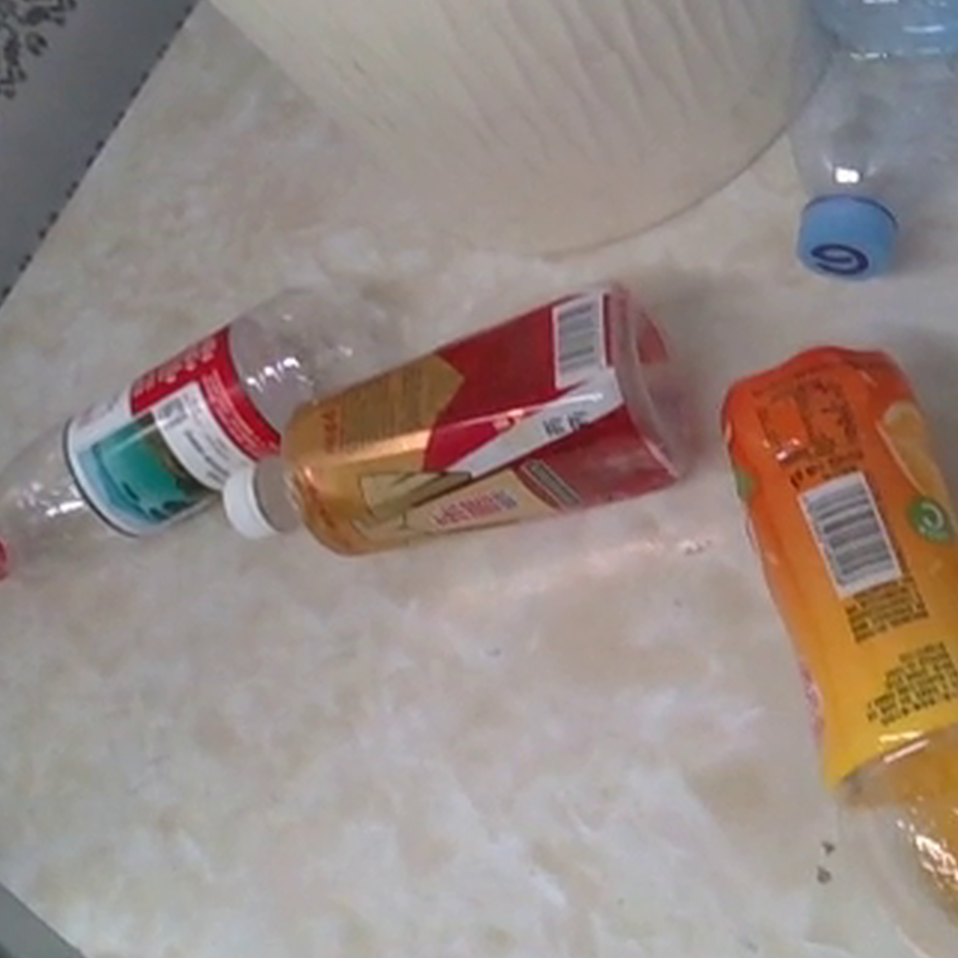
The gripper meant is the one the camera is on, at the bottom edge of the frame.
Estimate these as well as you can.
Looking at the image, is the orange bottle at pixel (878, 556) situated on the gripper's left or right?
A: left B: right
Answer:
B: right
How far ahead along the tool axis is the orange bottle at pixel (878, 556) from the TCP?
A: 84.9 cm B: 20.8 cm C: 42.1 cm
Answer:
B: 20.8 cm
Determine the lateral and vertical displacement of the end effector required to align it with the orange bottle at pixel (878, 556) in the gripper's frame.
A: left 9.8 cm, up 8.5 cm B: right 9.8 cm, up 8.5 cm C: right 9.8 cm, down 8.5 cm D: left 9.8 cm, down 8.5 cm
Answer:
C: right 9.8 cm, down 8.5 cm
